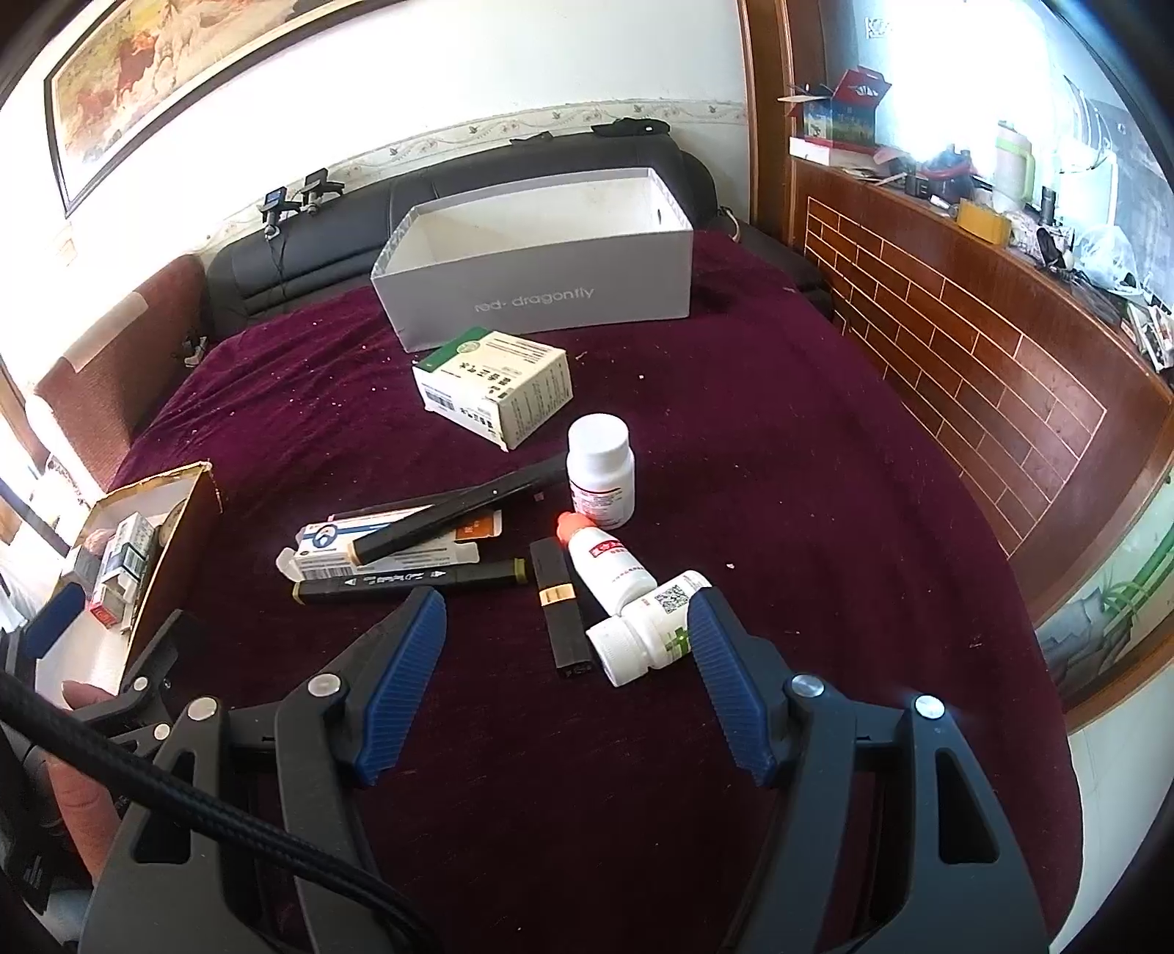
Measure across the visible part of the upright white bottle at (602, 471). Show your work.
True span ≈ 3.4 cm
Endpoints: (567, 471), (635, 471)
Span in the image = 635 − 567 = 68 px
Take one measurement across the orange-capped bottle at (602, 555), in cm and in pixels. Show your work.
True span ≈ 2.5 cm
Endpoints: (578, 574), (620, 542)
Span in the image = √((620 − 578)² + (574 − 542)²) = 53 px
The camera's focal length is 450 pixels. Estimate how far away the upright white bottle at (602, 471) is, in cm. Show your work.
Distance from the camera = focal length × true span / span in the image = 450 × 3.4 / 68 = 22.5 cm
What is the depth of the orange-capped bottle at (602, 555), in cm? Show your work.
Distance from the camera = focal length × true span / span in the image = 450 × 2.5 / 53 = 21.2 cm
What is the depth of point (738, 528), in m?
0.24
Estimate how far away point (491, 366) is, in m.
0.31
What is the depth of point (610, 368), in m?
0.36
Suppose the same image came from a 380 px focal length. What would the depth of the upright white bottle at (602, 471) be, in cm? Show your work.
Distance from the camera = focal length × true span / span in the image = 380 × 3.4 / 68 = 19.0 cm
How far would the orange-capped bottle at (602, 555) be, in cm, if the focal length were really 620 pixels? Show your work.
Distance from the camera = focal length × true span / span in the image = 620 × 2.5 / 53 = 29.2 cm
